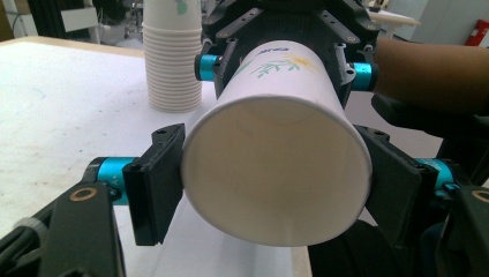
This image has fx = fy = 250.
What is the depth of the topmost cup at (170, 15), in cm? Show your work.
Physical span ≈ 6.2 cm
Endpoints: (144, 15), (201, 15)
Span in pixels = 201 - 144 = 57 px
Depth = focal length * physical span / span in pixels = 250 * 6.2 / 57 = 27.2 cm
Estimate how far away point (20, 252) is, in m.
0.058
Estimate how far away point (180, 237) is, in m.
0.178
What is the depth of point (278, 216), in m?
0.086
